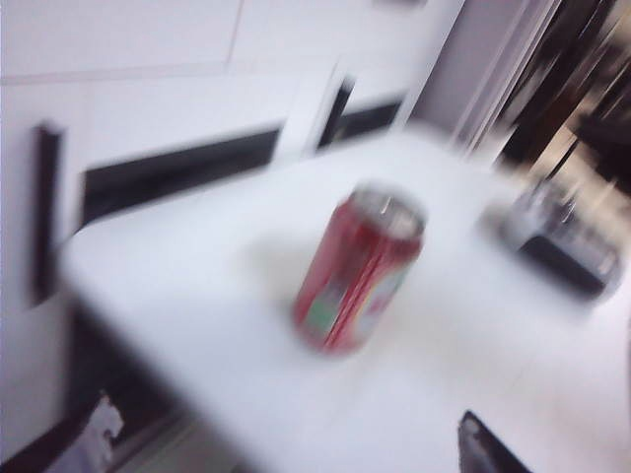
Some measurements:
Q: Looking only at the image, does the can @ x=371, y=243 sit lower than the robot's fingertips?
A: no
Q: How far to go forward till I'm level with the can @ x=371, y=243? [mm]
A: 173 mm
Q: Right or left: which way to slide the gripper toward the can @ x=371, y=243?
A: right
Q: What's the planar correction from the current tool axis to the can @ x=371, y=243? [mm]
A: right by 37 mm, down by 57 mm
